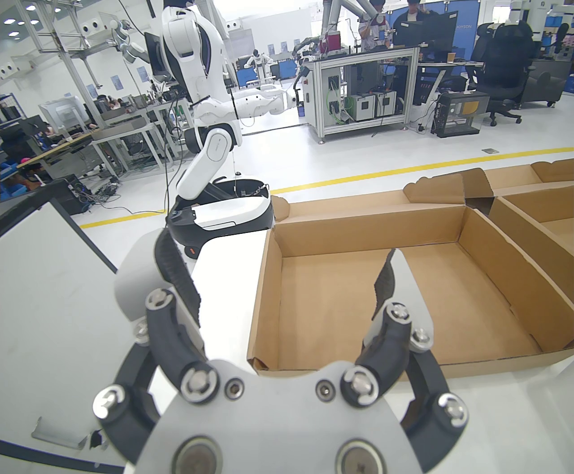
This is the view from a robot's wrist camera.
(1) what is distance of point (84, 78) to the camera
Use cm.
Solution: 316.9
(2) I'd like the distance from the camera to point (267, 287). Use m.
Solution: 0.280
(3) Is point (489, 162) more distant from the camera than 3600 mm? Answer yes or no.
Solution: no
